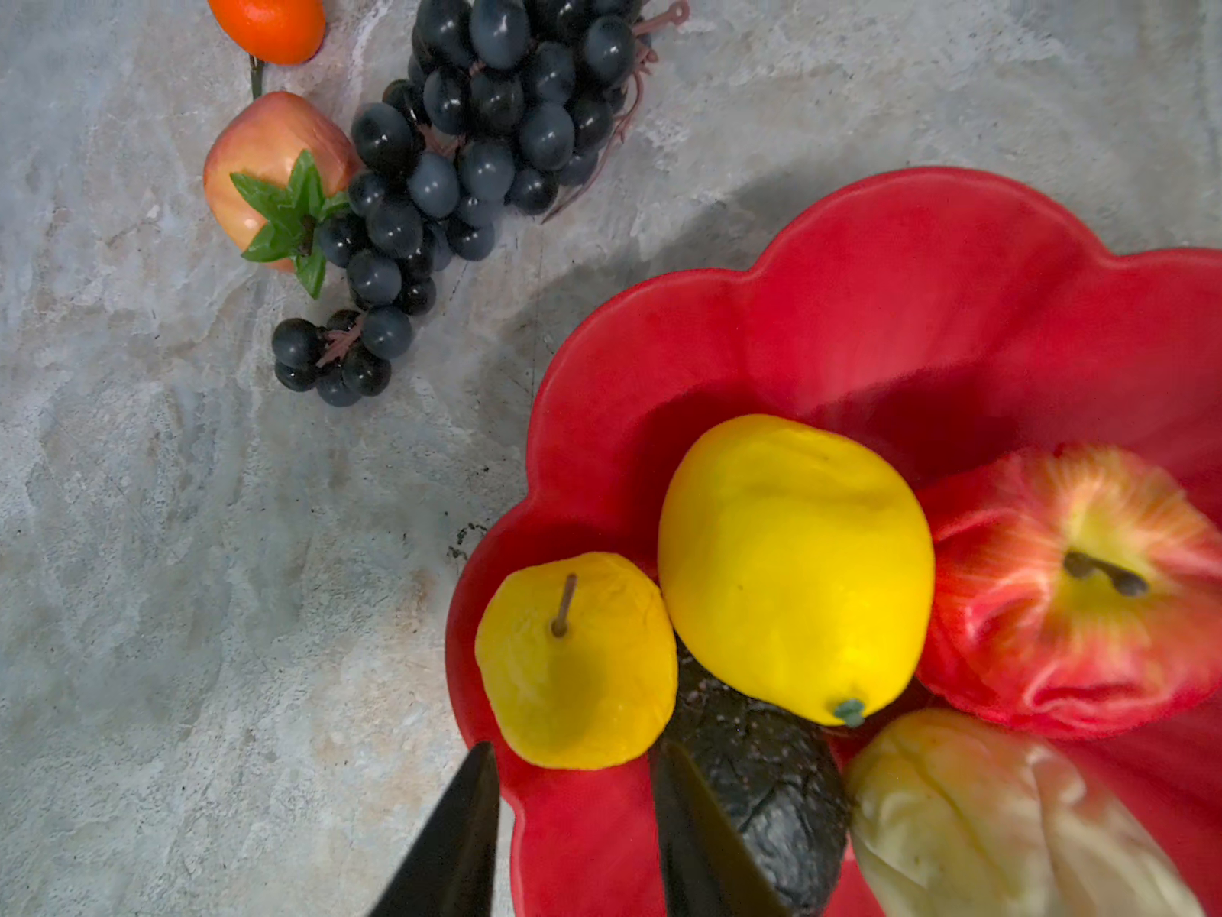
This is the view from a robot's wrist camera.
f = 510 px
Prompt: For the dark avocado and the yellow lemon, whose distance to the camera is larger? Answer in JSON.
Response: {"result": "dark avocado"}

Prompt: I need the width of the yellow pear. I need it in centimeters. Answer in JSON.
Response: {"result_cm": 5.2}

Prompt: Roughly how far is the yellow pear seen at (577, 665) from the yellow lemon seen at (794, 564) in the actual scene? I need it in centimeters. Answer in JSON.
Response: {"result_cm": 5.5}

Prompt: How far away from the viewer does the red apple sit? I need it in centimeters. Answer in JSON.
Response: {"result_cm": 11.0}

